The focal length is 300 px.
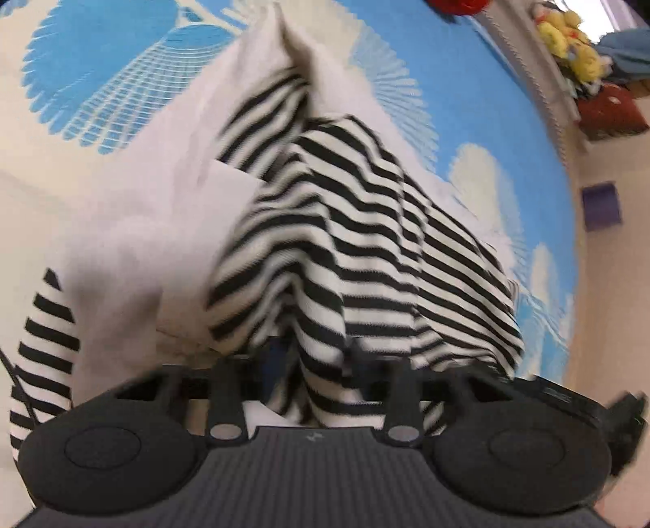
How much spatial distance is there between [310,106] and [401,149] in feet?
0.35

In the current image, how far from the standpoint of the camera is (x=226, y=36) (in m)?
0.18

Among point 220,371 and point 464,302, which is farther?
point 464,302

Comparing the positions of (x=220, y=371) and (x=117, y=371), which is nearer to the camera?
(x=220, y=371)

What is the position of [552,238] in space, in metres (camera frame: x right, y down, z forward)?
(0.582, -0.078, 0.576)

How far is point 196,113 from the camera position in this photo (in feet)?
0.54

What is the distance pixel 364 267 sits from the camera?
0.19 metres

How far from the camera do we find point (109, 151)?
14.1cm

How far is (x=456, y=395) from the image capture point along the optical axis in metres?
0.07

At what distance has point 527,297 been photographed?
445 millimetres

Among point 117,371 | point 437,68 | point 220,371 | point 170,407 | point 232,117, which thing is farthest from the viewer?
point 437,68

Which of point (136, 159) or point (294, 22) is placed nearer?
point (136, 159)

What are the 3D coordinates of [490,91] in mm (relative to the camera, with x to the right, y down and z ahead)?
(358, -369, 464)

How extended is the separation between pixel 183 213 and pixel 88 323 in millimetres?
83

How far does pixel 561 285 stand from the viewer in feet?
1.97

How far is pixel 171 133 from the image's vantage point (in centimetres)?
15.6

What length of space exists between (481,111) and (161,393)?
1.850 ft

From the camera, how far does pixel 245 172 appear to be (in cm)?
18.4

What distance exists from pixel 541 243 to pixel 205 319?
0.66 metres

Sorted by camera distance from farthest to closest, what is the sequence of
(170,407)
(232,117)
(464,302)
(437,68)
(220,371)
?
(437,68), (464,302), (232,117), (220,371), (170,407)

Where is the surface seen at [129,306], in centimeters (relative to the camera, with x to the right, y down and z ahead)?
(-10.4, 2.1, 14.3)

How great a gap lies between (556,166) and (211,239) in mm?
1072

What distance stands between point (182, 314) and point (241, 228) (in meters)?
0.06
